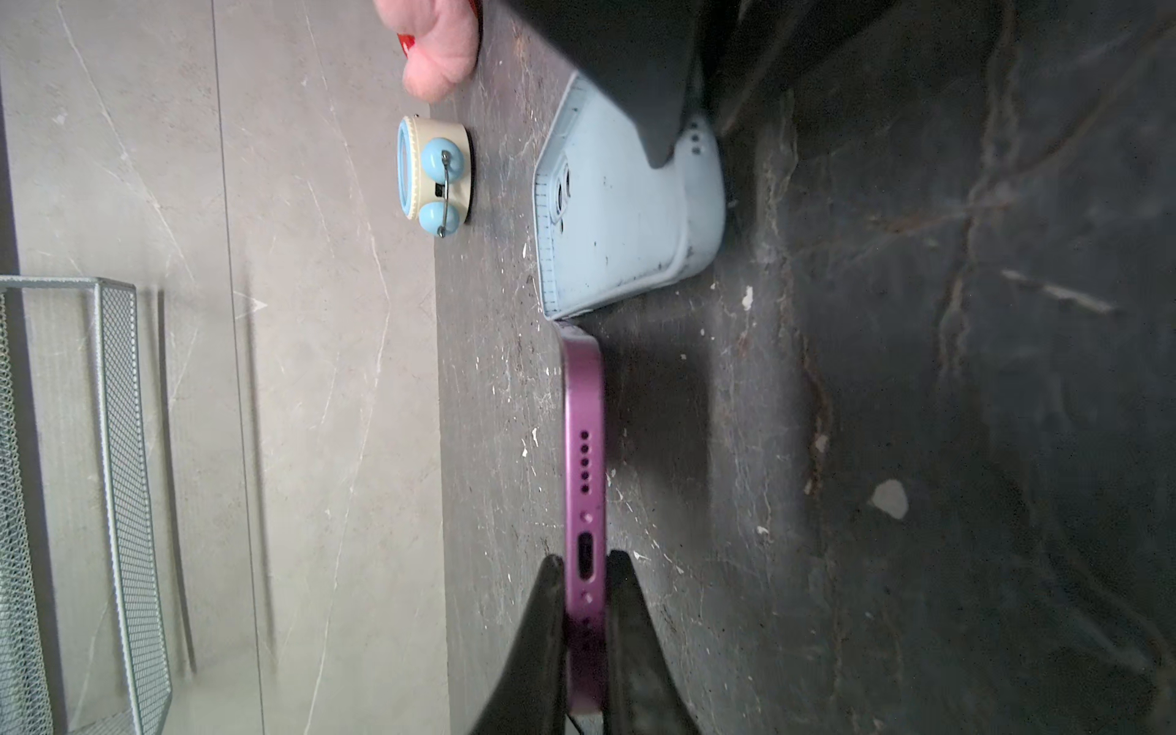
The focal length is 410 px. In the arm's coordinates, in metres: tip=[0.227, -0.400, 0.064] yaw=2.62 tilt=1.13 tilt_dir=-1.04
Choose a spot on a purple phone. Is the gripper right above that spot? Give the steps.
Purple phone: at (585, 549)
Spot straight below the gripper: (747, 534)
Gap right in the picture ≈ 0.015 m (measured parallel to the ground, though from here the point appears left of the landing spot)
Gap up in the picture ≈ 0.016 m (measured parallel to the ground, though from here the point appears below the landing spot)
Picture right, in the arm's axes = (cos(yaw), sin(yaw)) = (cos(2.62), sin(2.62)) = (-0.867, 0.498)
Picture up, in the arm's axes = (-sin(yaw), cos(yaw)) = (-0.498, -0.867)
Move = gap right × picture right + gap up × picture up = 0.015 × (-0.867, 0.498) + 0.016 × (-0.498, -0.867) = (-0.021, -0.006) m
Target = tip + move = (0.227, -0.400) + (-0.021, -0.006) = (0.206, -0.406) m
Length of the move = √((-0.021)² + (-0.006)²) = 0.022 m
Lined up (within 0.02 m)? 0.022 ≥ 0.02, so no
